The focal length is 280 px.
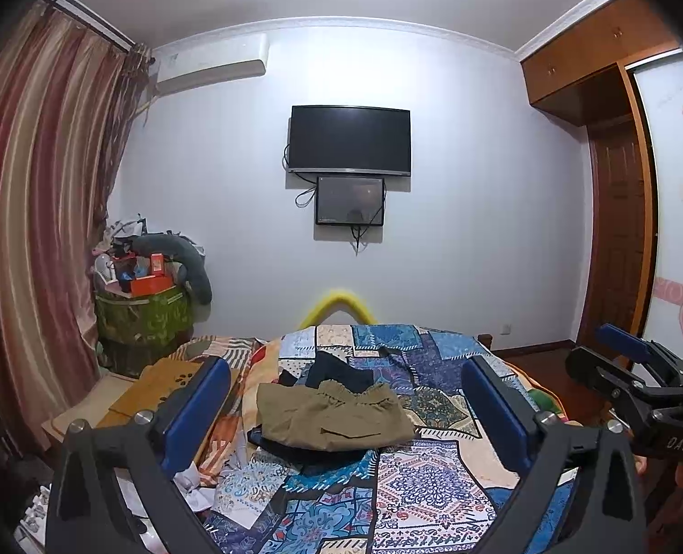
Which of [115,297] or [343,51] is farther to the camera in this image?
[343,51]

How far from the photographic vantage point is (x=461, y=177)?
1628 millimetres

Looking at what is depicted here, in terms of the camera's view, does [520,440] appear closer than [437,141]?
Yes

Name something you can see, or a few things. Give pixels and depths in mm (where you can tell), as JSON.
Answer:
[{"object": "striped curtain", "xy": [36, 223]}, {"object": "smaller screen", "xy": [349, 201], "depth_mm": 1572}, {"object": "gathered waistband", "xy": [350, 399], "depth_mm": 594}, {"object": "loaded green basket", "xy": [142, 314], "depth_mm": 1253}, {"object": "television", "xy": [349, 140], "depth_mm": 1510}, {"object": "khaki pants", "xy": [333, 418], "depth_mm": 526}]

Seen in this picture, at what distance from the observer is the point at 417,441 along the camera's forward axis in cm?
48.9

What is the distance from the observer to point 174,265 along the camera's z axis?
4.818ft

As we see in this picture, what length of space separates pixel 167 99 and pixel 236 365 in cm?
196.2

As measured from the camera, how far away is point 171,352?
141.4 centimetres

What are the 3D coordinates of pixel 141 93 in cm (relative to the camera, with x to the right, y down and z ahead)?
(-158.5, -145.3, 140.0)

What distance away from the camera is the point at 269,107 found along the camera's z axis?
59.73 inches

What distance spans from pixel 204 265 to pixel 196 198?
45.1 cm

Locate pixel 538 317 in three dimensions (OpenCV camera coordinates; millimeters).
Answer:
(1607, 325, 1851)

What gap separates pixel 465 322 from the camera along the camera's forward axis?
5.973ft

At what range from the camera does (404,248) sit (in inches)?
67.24

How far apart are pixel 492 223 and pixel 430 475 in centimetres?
174.9

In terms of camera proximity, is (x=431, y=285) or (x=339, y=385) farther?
(x=431, y=285)

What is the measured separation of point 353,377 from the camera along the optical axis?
719 millimetres

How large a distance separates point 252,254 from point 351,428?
1398mm
